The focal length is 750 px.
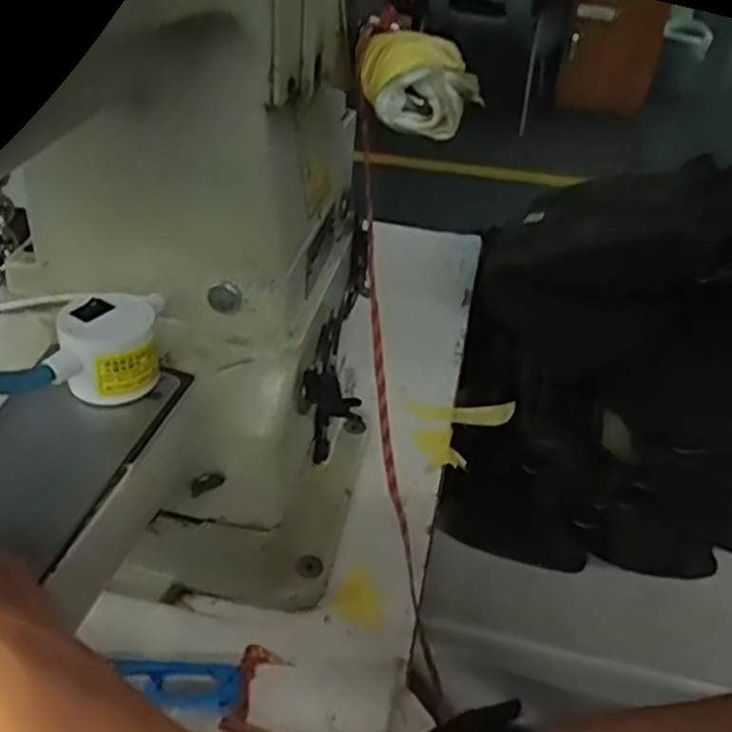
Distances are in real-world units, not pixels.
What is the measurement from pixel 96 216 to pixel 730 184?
50.3 centimetres

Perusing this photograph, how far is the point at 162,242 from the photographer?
31.9 cm

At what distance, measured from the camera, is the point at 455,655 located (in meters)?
0.665

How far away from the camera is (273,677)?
1.156 ft

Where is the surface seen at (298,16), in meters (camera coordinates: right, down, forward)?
(-0.025, -0.130, 0.281)

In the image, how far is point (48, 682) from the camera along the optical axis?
15.9 centimetres

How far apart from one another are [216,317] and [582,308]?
356 millimetres

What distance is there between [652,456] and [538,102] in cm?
224.0

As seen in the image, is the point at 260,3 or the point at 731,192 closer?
the point at 260,3

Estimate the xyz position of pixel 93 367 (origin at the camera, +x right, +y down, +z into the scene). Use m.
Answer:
(-0.102, 0.001, 0.283)

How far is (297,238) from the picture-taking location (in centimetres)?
32.8

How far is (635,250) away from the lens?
546 millimetres

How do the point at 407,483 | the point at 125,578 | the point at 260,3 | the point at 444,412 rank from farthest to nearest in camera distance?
the point at 444,412
the point at 407,483
the point at 125,578
the point at 260,3

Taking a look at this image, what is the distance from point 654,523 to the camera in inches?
24.95

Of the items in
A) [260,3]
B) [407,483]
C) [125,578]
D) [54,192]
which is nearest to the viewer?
[260,3]

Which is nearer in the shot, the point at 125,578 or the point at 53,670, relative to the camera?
the point at 53,670

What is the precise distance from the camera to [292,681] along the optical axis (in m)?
0.352

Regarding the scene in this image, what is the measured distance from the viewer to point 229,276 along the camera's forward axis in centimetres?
32.0

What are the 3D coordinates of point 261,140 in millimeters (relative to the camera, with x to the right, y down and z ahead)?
(-39, -85, 285)

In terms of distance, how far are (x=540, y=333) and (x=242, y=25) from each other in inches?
15.68

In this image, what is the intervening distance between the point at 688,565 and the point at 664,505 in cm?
9.4

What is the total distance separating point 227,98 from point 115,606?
0.827ft

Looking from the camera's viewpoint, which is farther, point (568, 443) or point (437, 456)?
point (568, 443)
